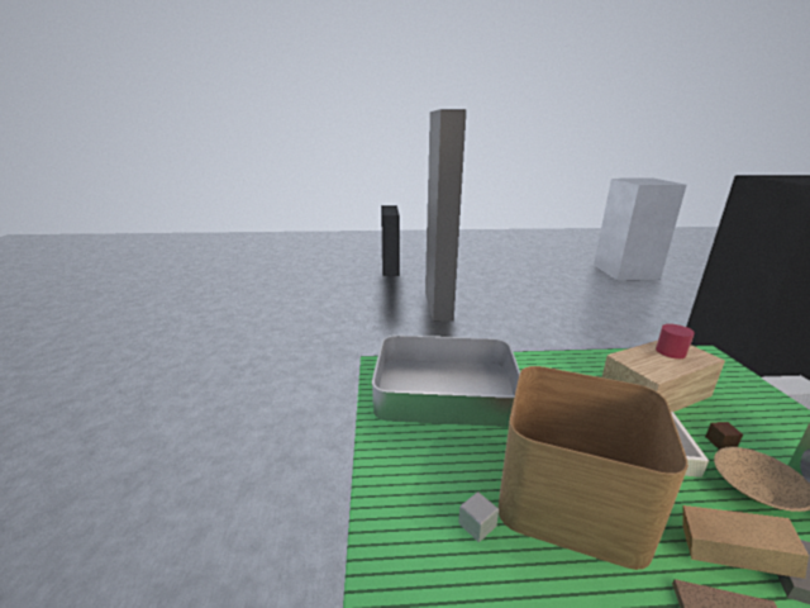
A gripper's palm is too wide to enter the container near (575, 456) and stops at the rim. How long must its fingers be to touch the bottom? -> about 13 cm
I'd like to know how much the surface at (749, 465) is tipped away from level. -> about 39°
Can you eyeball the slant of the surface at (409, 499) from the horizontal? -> about 0°
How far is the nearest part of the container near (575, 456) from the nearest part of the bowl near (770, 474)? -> about 9 cm
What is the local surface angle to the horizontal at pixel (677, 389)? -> about 90°
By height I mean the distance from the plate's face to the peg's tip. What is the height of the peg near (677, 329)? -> about 4 cm
